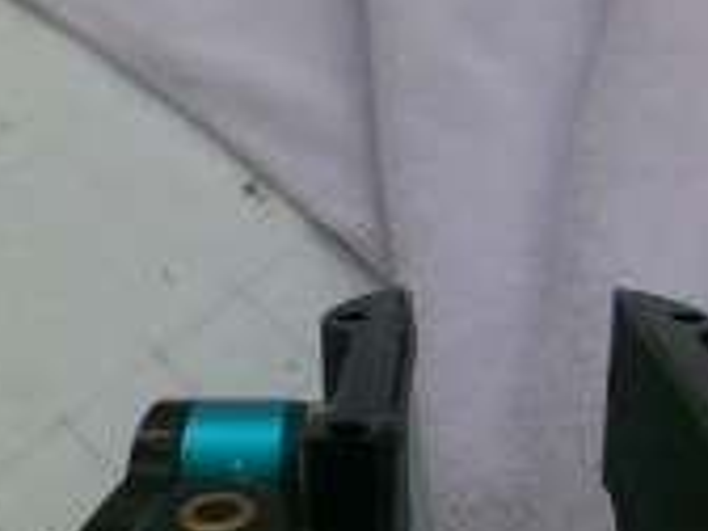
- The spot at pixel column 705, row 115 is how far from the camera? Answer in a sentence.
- The spot at pixel column 705, row 115 lies at roughly 0.190 metres from the camera.
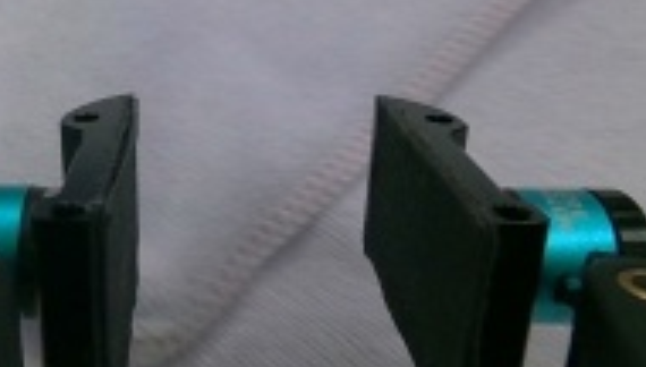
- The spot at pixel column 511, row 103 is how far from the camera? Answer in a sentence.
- The spot at pixel column 511, row 103 lies at roughly 0.154 metres from the camera.
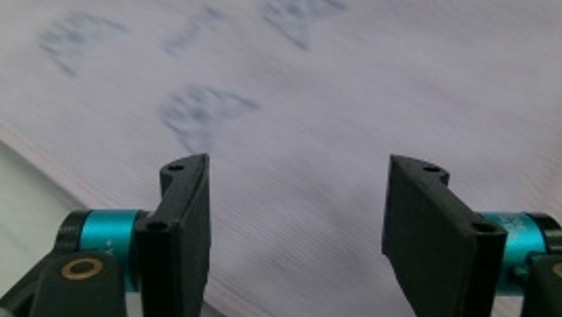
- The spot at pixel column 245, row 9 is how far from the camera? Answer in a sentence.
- The spot at pixel column 245, row 9 lies at roughly 0.180 metres from the camera.
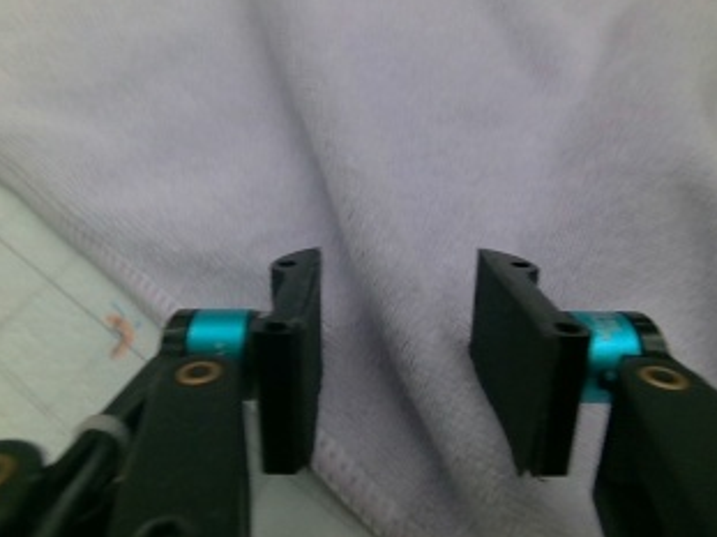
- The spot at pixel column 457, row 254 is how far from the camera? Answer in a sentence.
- The spot at pixel column 457, row 254 lies at roughly 0.111 metres from the camera.
